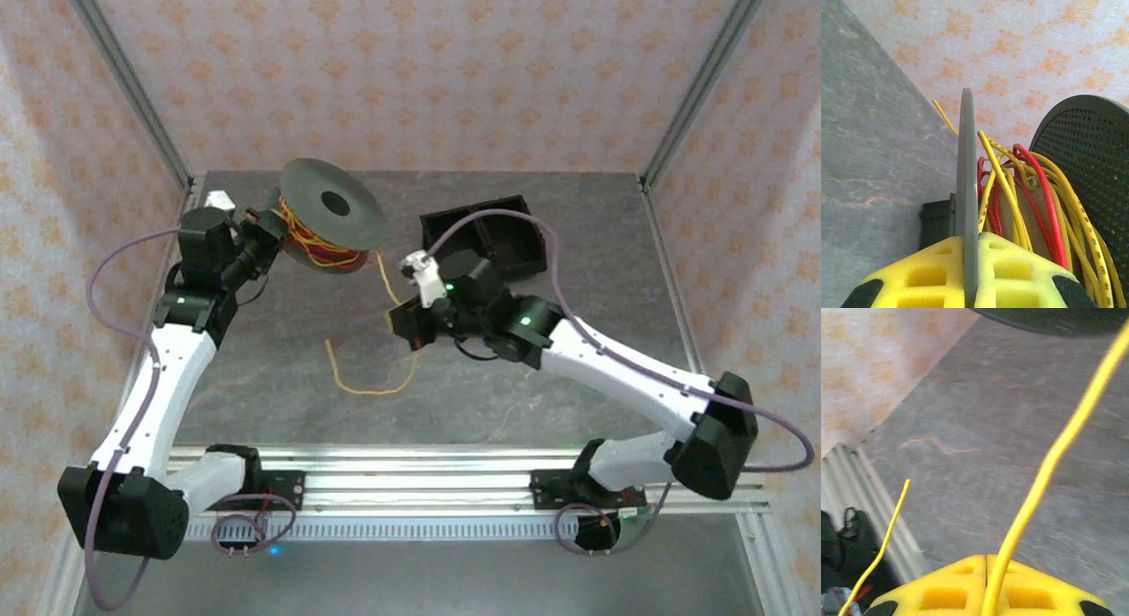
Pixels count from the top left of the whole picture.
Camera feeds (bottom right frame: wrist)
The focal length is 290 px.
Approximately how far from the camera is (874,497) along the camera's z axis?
513 millimetres

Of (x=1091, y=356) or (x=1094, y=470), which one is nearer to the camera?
(x=1094, y=470)

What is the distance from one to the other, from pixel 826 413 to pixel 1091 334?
1.940 feet

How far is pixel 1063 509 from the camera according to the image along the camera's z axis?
332 millimetres

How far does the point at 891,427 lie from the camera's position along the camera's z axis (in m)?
0.572

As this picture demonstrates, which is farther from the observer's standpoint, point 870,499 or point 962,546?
point 870,499

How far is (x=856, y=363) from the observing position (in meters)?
0.580

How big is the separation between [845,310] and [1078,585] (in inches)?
22.35

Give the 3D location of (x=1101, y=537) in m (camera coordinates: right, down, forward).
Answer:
(0.134, 0.080, 0.299)

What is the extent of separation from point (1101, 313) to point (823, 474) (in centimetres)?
62.8

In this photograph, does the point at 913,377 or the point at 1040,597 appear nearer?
the point at 1040,597

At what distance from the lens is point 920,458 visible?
1.619ft

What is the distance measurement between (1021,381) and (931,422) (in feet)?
0.572

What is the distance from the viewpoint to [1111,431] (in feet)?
1.120

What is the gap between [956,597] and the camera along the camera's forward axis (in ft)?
0.239

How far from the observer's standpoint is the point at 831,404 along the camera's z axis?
59.8 centimetres

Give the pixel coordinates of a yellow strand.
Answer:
(1072, 432)

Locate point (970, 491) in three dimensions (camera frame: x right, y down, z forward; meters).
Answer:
(-0.006, 0.041, 0.412)
